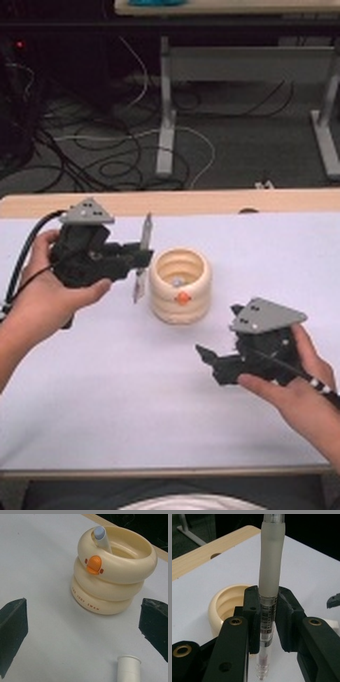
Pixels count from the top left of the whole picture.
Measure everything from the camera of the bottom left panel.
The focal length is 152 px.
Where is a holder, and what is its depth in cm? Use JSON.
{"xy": [112, 569], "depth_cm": 16.3}
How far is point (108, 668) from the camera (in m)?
0.181
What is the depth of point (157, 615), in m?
0.075
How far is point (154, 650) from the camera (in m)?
0.205
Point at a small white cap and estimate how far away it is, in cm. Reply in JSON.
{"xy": [129, 668], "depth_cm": 16.1}
